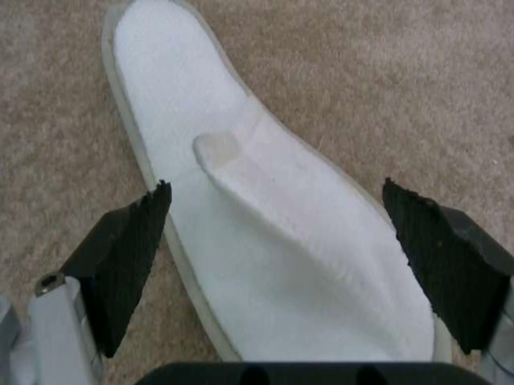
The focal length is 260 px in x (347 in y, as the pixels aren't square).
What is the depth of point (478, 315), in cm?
7.7
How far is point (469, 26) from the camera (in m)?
0.267
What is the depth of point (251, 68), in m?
0.222
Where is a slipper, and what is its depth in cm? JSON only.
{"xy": [289, 258], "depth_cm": 13.5}
